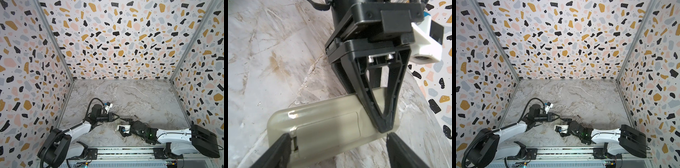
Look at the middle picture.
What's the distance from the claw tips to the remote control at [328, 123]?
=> about 0.6 in
